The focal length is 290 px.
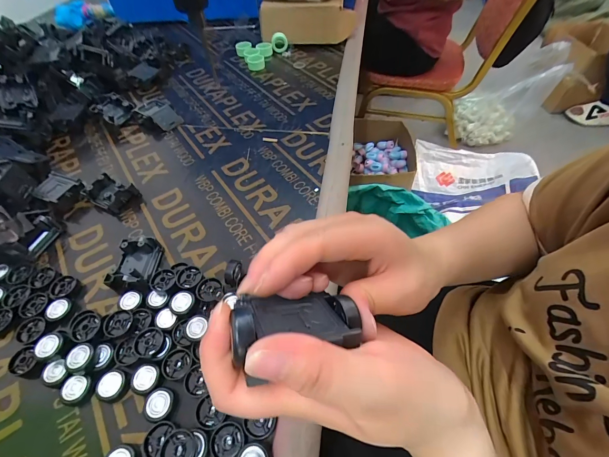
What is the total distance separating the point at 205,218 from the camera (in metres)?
0.354

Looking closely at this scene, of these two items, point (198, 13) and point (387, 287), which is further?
point (198, 13)

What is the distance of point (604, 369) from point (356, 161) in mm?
1086

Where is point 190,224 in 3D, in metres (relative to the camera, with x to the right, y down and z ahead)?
(-0.135, -0.005, 0.349)

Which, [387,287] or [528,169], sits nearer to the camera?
[387,287]

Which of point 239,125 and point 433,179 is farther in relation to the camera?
point 433,179

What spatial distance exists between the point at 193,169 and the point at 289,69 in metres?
0.298

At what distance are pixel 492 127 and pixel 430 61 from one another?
60.2 cm

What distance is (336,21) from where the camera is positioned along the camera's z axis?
0.635m

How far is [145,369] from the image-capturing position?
24.4 cm

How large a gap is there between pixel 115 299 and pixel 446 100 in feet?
4.123

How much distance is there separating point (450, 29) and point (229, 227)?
3.841 ft

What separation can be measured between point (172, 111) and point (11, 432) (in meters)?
0.419

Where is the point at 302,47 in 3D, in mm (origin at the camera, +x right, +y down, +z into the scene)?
(-4, -369, 601)

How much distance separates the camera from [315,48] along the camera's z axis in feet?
1.959

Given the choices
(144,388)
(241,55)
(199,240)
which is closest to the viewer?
(144,388)

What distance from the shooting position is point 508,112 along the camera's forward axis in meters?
1.416

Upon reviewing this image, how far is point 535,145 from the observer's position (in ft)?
5.103

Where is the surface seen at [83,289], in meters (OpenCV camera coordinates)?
(-0.229, 0.064, 0.305)

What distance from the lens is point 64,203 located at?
1.222 ft

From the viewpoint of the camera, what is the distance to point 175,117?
46.6 cm

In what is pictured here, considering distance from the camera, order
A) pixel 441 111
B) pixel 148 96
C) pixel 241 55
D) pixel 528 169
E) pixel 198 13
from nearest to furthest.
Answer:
pixel 198 13
pixel 148 96
pixel 241 55
pixel 528 169
pixel 441 111

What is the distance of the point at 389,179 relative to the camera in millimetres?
957
